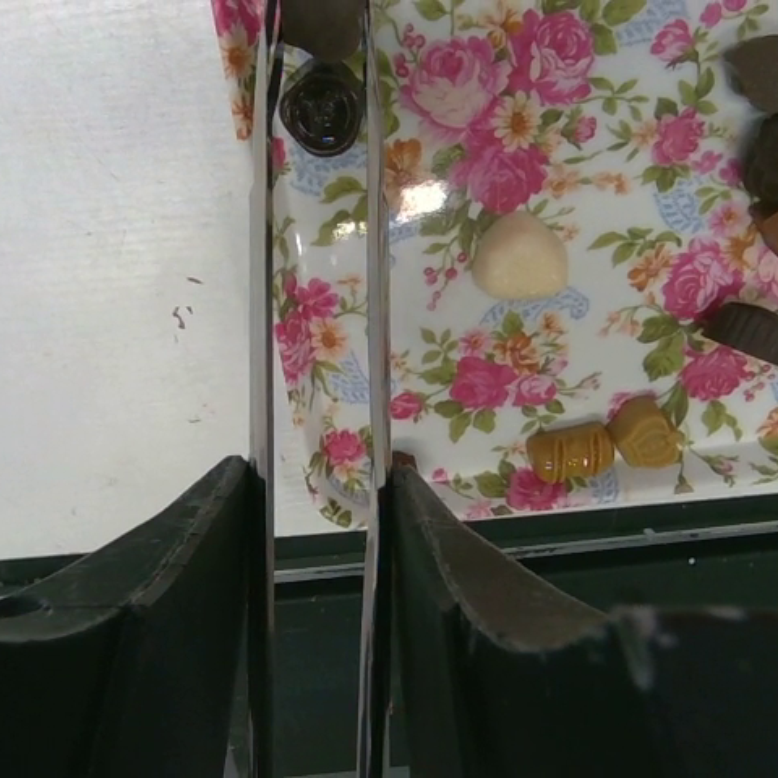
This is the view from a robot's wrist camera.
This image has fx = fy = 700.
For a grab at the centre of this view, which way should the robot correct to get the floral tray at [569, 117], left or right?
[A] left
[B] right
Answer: [B]
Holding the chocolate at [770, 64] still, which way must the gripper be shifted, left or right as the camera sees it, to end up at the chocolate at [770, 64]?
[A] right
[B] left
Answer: [A]
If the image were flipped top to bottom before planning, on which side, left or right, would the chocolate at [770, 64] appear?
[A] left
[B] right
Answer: [B]
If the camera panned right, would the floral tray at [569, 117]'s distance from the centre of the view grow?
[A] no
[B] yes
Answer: [A]
